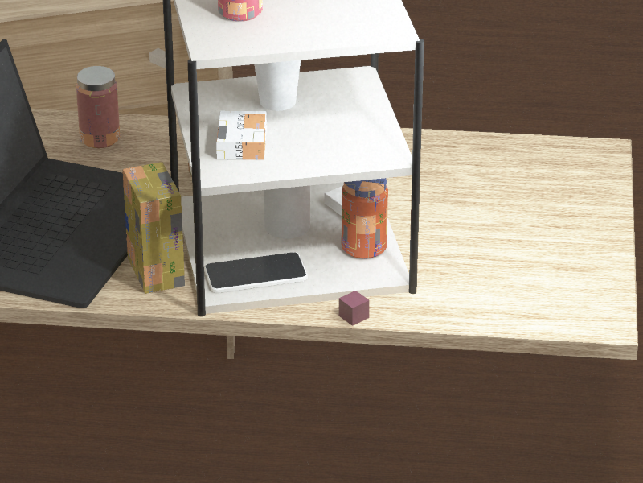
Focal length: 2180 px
Looking through the camera, the box seen at x=242, y=135 is about 316 cm away.
Comparing the spot at pixel x=452, y=72 with the block seen at x=354, y=307, the object at greater depth is the spot at pixel x=452, y=72.
Measured from the camera, the phone seen at x=255, y=272 is 327 cm away.
The distance from the camera to the jar seen at x=364, y=217 is 327 cm.
In camera coordinates, the spot at pixel x=509, y=295 has a depth of 326 cm.
The vector from the jar seen at x=364, y=217 to the spot at pixel x=79, y=278 has a length of 44 cm.
In this image, the depth of the spot at pixel x=374, y=103 is roughly 330 cm.
